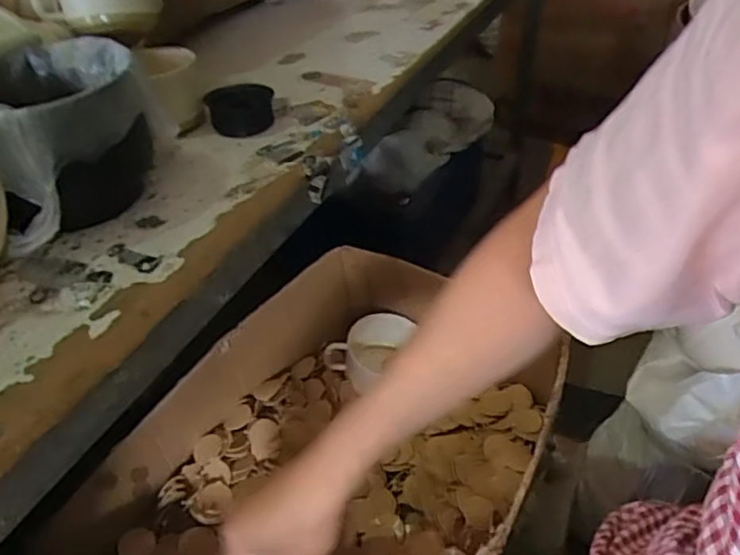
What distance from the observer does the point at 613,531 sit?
1.403 feet

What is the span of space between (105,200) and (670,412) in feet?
1.950

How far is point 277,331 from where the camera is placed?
0.685 m

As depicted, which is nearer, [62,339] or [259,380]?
[62,339]

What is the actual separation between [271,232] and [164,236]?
0.094 meters

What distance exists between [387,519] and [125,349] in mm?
302

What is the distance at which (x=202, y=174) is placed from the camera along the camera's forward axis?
1.860 ft

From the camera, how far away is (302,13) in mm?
959

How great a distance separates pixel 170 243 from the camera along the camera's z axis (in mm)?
480

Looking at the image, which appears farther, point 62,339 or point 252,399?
point 252,399

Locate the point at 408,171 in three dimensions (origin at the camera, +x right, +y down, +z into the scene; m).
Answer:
(0.085, -0.233, 1.363)

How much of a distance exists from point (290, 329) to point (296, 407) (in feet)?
0.293

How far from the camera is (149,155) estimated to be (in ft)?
1.860

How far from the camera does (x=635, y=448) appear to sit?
0.761 m

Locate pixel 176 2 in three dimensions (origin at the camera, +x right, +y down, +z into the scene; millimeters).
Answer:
(-311, -443, 999)

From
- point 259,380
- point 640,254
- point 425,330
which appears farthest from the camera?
point 259,380

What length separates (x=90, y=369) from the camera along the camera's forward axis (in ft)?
1.228

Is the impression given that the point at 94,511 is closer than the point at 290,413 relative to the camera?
Yes

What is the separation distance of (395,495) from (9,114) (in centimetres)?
44.7

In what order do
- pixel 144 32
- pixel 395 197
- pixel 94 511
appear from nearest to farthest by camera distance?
pixel 94 511
pixel 144 32
pixel 395 197

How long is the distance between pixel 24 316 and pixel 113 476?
18.0 centimetres

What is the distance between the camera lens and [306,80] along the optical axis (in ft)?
2.456

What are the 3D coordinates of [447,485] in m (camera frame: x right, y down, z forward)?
(0.074, 0.198, 0.591)
